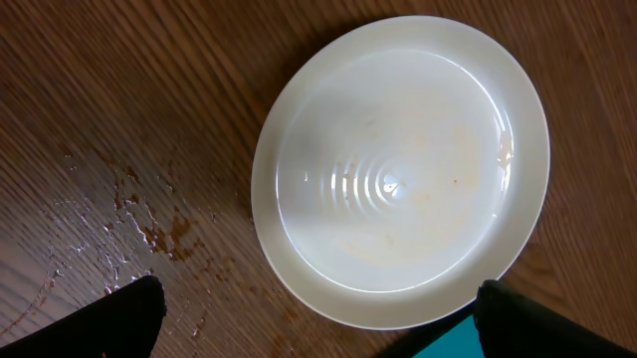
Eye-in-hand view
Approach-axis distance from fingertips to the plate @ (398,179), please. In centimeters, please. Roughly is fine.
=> 12
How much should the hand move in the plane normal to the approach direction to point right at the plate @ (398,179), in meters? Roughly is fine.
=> right 0.05, then down 0.02
